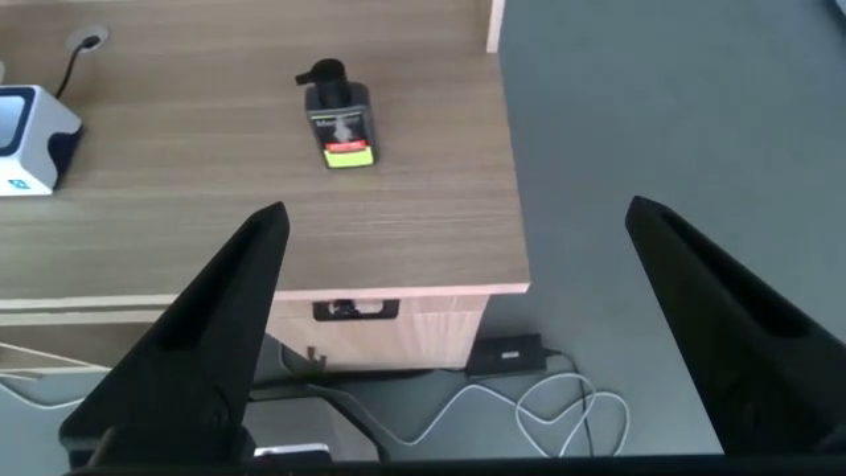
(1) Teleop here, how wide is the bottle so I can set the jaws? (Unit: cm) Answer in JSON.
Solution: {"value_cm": 6.2}
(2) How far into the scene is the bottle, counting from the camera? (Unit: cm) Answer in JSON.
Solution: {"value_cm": 41.2}
